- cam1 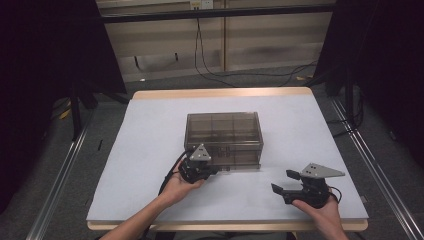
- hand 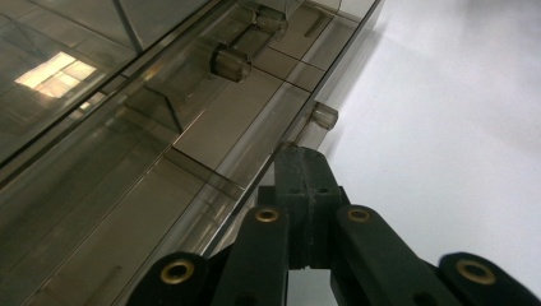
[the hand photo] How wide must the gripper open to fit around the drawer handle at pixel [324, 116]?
1.1 cm.
